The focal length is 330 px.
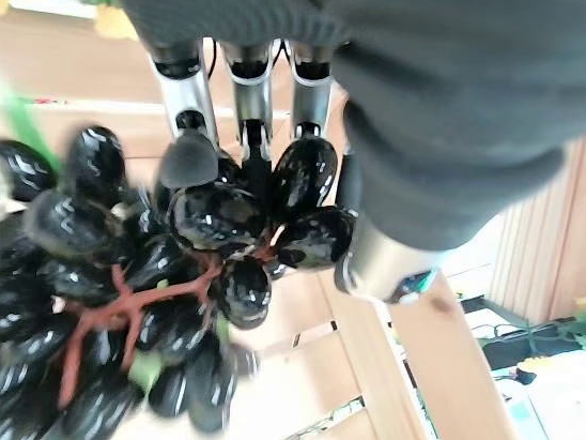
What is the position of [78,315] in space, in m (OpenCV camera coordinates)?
(-0.072, 0.032, 0.110)

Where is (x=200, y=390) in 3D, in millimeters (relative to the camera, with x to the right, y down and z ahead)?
(-31, 57, 107)

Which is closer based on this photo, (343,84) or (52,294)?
(343,84)

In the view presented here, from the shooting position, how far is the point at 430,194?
6.3cm

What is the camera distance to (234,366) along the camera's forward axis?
0.12 metres

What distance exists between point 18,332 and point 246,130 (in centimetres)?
10.4

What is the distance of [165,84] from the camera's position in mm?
113

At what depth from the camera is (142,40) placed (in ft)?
0.27

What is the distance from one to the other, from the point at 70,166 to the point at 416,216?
0.385ft

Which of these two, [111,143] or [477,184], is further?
[111,143]

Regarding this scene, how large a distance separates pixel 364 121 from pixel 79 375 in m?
0.11

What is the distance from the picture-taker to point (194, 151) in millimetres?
106

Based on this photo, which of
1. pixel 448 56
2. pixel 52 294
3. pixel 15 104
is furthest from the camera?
pixel 15 104

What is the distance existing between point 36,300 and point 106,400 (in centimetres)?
3.9

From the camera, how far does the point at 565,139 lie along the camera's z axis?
0.05 metres

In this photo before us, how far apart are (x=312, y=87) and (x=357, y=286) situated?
3.20 inches

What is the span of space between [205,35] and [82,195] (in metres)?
0.08

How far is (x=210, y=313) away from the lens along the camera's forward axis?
0.372 feet

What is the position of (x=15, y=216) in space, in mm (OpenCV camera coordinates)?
(-96, -1, 115)

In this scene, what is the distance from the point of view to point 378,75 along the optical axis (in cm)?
5.5

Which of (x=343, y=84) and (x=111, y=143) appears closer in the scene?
(x=343, y=84)

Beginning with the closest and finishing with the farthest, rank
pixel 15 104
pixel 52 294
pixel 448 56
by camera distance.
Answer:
1. pixel 448 56
2. pixel 52 294
3. pixel 15 104

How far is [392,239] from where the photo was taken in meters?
0.08
